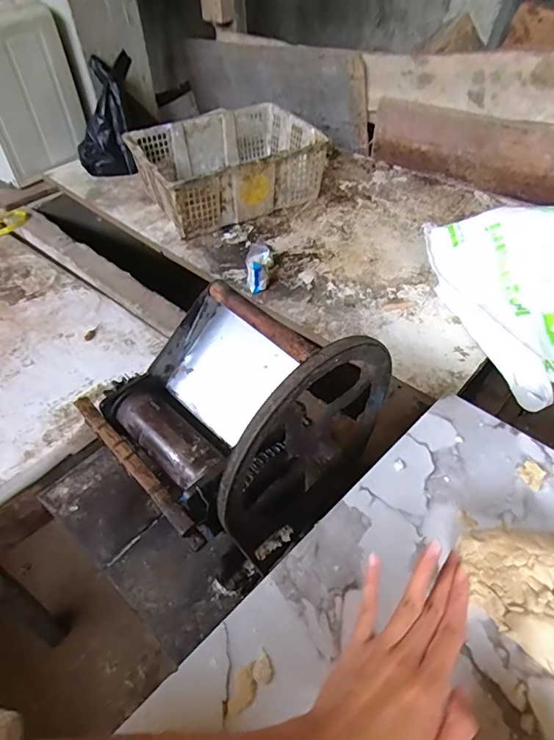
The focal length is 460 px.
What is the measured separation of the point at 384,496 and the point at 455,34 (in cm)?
132.5

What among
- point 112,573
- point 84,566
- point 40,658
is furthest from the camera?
point 84,566

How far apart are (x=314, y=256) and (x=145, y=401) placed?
724 millimetres

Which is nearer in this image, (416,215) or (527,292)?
(527,292)

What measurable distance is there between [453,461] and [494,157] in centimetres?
113.6

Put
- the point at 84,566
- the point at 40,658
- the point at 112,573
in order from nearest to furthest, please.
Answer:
the point at 112,573 < the point at 40,658 < the point at 84,566

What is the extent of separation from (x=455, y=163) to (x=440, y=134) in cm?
9.3

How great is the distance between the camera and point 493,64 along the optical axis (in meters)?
1.188

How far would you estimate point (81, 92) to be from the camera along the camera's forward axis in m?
1.488

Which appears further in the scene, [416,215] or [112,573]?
[416,215]

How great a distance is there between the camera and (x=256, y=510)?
19.88 inches

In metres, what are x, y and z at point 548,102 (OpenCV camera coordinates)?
(0.685, -0.674, 1.167)

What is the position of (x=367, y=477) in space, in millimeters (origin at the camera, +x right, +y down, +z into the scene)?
(95, 112, 487)

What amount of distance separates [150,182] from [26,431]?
789 millimetres

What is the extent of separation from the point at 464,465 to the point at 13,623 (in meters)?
1.215

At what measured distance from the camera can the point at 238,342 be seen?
59.5 cm

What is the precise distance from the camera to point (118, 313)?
42.25 inches

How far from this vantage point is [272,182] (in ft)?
4.037

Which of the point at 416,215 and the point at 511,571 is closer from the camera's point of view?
the point at 511,571

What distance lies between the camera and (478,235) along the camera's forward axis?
0.921 metres

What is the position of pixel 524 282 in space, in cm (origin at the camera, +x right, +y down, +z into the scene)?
(46.9, -16.6, 87.5)

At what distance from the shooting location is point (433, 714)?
28.5 centimetres

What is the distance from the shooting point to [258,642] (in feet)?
1.259
